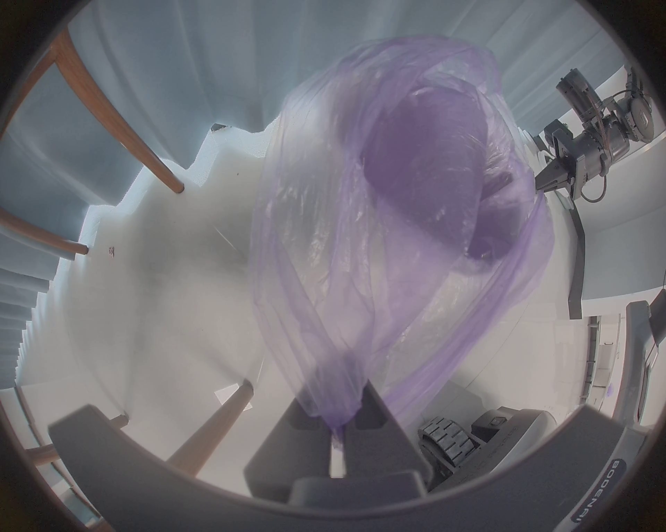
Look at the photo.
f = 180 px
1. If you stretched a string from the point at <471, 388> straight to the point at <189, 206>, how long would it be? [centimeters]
80.2
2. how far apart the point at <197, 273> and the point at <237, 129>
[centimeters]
36.7
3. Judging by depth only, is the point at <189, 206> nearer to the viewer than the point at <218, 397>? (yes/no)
no
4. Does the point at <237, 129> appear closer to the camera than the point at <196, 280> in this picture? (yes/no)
no
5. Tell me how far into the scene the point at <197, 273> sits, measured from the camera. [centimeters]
28.7
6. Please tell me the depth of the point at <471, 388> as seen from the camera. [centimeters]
34.2
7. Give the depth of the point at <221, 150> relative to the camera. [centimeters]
33.5
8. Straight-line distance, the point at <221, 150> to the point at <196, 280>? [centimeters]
30.3
